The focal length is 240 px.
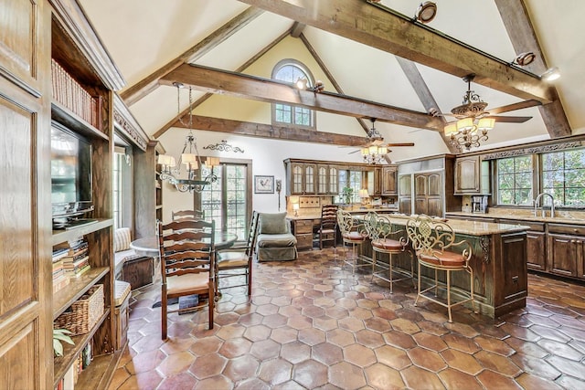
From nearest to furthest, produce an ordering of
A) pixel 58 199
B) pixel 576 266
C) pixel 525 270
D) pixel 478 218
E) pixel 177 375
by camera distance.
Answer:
pixel 58 199 → pixel 177 375 → pixel 525 270 → pixel 576 266 → pixel 478 218

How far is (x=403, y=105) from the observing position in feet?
19.1

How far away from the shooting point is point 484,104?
116 inches

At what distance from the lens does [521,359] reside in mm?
1992

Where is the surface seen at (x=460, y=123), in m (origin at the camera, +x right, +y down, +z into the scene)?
(2.13, -0.91, 3.09)

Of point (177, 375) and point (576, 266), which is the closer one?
point (177, 375)

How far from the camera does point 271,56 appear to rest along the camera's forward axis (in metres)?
6.04

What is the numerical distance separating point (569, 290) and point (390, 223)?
2.61 meters

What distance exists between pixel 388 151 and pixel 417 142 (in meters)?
2.58

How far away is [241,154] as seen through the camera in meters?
6.04

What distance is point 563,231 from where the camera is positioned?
12.4ft

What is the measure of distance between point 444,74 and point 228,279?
543cm

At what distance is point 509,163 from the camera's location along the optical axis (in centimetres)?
518

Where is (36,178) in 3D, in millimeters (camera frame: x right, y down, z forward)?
(-1043, -67, 989)

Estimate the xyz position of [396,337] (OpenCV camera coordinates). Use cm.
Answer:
(99, 136, 231)

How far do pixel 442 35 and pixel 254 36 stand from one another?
3350 mm

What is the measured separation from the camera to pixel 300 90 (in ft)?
13.0

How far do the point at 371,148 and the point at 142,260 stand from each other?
13.8 ft

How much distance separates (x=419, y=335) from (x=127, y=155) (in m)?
4.62

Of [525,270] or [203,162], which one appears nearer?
[525,270]

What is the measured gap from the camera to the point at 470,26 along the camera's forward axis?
12.4ft

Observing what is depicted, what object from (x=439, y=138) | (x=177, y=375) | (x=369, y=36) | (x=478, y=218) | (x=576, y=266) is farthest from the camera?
(x=439, y=138)

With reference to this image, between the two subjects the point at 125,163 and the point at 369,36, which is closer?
the point at 369,36
